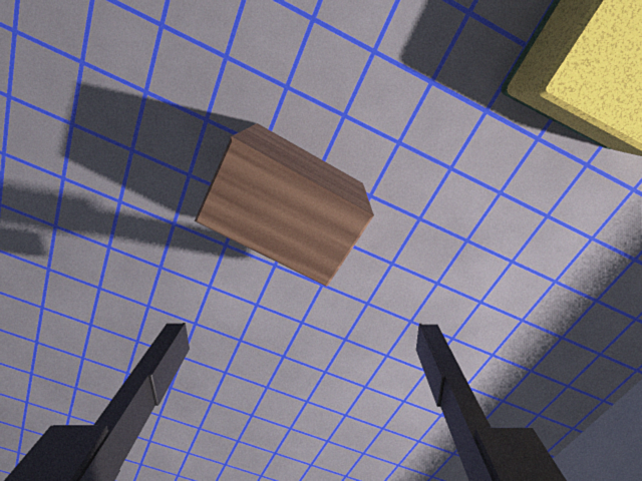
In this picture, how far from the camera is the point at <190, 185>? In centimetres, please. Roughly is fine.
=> approximately 20 cm
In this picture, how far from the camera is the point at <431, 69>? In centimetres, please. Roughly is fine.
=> approximately 18 cm
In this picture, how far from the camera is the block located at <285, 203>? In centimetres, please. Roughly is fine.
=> approximately 15 cm
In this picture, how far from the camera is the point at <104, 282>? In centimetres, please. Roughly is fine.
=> approximately 23 cm
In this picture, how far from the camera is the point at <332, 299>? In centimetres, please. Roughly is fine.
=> approximately 23 cm
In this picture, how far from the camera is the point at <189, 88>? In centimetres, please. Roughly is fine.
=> approximately 18 cm
